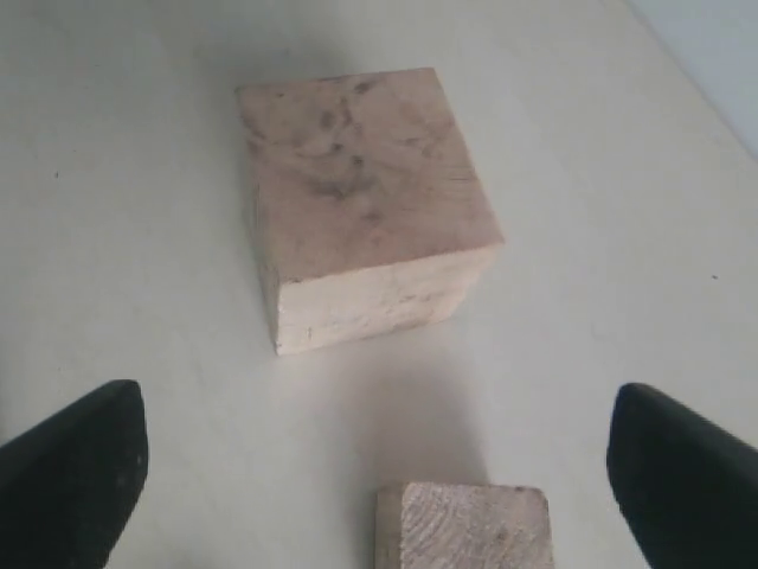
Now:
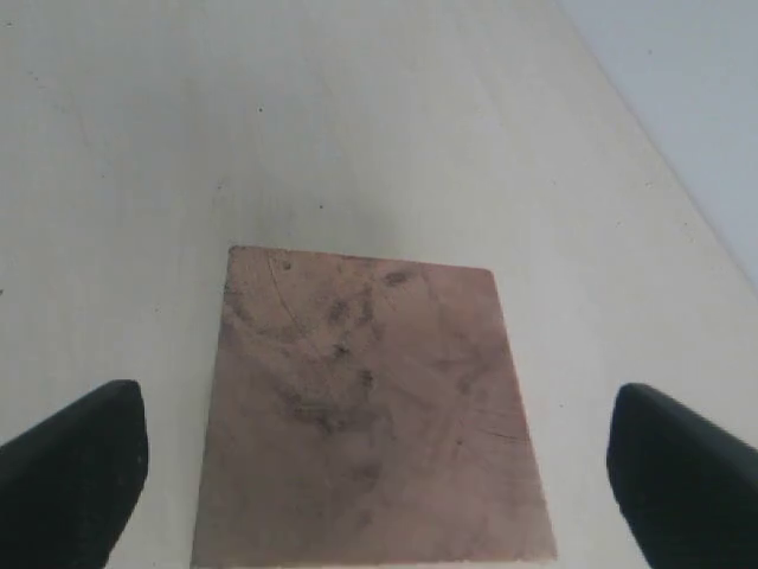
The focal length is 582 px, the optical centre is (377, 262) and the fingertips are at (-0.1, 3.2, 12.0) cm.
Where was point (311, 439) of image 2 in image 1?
[331, 204]
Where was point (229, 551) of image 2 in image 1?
[298, 272]
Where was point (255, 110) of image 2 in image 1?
out of view
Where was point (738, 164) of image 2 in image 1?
out of view
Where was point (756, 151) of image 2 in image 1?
out of view
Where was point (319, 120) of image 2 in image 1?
out of view
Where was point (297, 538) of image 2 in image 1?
[337, 258]
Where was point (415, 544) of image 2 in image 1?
[412, 250]
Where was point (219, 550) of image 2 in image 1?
[292, 272]
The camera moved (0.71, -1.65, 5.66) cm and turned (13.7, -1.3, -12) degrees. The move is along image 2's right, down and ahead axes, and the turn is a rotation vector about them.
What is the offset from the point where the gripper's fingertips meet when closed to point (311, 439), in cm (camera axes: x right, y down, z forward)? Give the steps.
Match in image 1: (331, 204)
Lens distortion: small
Without the rotation = (331, 204) rotated by (-13.7, 1.3, 12) degrees = (343, 336)
Parallax in y = 336 − 439 = -103 px
Pixels from centre = 336 − 262 = 74 px
Depth = (focal length × move down − pixels from centre × move ahead) / parallax = (582 × (-1.65) − 74 × 5.66) / (-103) = (-960.3 − 418.84) / (-103) = -1379.14 / (-103) = 13.4 cm
Right of the camera = (x − centre x) × depth / focal length = (311 − 377) × 13.4 / 582 = -1.5 cm
Down from the camera = (y − centre y) × depth / focal length = (439 − 262) × 13.4 / 582 = 4.1 cm
From the fingertips = (right, down, depth) − fingertips = (-1.5, 4.1, 13.4) − (-0.1, 3.2, 12.0) = (-1.4, 0.9, 1.4) cm
Between the fingers? maybe
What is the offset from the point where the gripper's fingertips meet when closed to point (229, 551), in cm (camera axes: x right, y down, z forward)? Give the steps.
Match in image 1: (298, 272)
Lens distortion: small
Without the rotation = (298, 272) rotated by (-13.7, 1.3, 12) degrees = (294, 397)
Parallax in y = 397 − 551 = -154 px
Pixels from centre = 397 − 262 = 135 px
Depth = (focal length × move down − pixels from centre × move ahead) / parallax = (582 × (-1.65) − 135 × 5.66) / (-154) = (-960.3 − 764.1) / (-154) = -1724.4 / (-154) = 11.2 cm
Right of the camera = (x − centre x) × depth / focal length = (229 − 377) × 11.2 / 582 = -2.8 cm
Down from the camera = (y − centre y) × depth / focal length = (551 − 262) × 11.2 / 582 = 5.6 cm
From the fingertips = (right, down, depth) − fingertips = (-2.8, 5.6, 11.2) − (-0.1, 3.2, 12.0) = (-2.7, 2.4, -0.8) cm
Between the fingers? no
